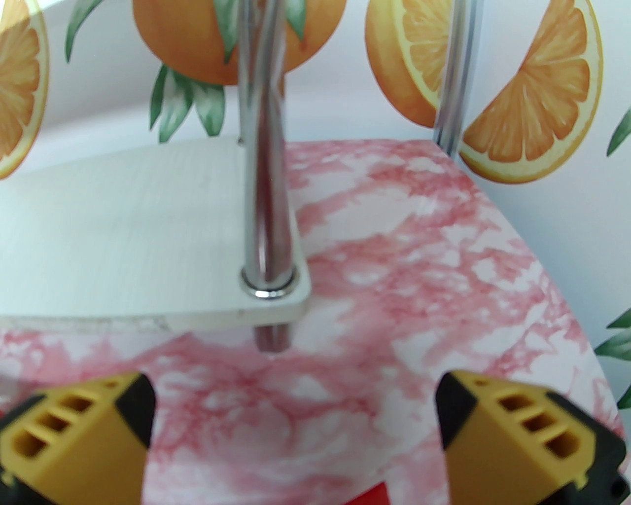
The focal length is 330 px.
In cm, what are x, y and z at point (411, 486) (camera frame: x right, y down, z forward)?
(6.6, 13.9, 13.4)

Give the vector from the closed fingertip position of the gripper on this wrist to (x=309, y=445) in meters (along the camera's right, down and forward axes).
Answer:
(0.006, 0.067, 0.068)

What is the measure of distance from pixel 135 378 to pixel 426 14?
49.0cm

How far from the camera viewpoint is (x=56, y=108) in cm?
34.4

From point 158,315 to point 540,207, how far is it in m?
0.395

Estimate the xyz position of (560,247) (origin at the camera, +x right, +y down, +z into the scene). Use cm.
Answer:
(29.7, 1.0, 27.2)

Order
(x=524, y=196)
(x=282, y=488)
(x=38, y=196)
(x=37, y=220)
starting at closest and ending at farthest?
(x=282, y=488)
(x=37, y=220)
(x=38, y=196)
(x=524, y=196)

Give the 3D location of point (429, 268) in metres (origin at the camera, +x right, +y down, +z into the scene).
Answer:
(0.112, 0.024, 0.260)

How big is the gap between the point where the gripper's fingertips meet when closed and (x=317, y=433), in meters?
0.097

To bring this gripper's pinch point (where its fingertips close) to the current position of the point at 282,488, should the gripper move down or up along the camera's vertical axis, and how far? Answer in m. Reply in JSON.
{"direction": "down", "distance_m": 0.086}

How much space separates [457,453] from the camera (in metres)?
0.072

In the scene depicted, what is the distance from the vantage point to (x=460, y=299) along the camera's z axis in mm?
235

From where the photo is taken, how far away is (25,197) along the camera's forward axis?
23.0 centimetres

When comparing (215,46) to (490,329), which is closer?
(490,329)

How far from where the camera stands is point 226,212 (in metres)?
0.208

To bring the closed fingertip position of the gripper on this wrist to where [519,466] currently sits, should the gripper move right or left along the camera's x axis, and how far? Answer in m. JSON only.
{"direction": "right", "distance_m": 0.047}

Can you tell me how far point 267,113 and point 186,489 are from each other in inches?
7.44

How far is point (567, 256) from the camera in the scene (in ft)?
0.857

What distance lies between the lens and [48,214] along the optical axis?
0.684ft

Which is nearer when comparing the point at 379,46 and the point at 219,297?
the point at 219,297

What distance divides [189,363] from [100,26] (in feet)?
1.335

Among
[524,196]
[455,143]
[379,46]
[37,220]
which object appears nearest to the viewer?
[37,220]

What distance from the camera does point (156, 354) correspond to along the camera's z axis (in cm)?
19.9

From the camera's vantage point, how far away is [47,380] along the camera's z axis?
168 millimetres

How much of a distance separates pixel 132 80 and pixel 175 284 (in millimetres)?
335

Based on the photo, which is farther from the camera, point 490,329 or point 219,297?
point 490,329

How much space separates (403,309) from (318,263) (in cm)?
7.7
